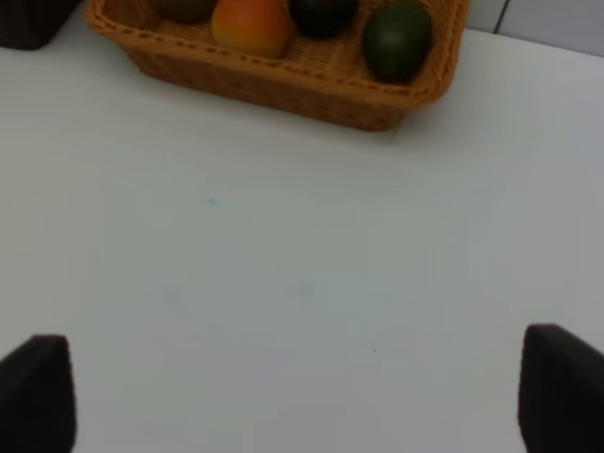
> From the wrist camera view, how far is the orange basket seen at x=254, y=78 from the fingertips (cm)?
~41.7 cm
